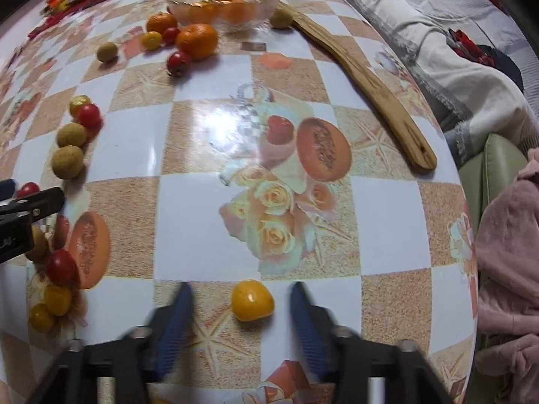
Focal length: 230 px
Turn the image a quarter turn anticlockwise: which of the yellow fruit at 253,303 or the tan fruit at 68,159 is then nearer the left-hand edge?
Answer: the tan fruit
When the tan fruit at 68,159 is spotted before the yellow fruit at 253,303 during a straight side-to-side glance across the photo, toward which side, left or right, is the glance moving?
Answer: right
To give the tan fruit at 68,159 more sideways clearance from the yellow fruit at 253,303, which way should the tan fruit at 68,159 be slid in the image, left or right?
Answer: left
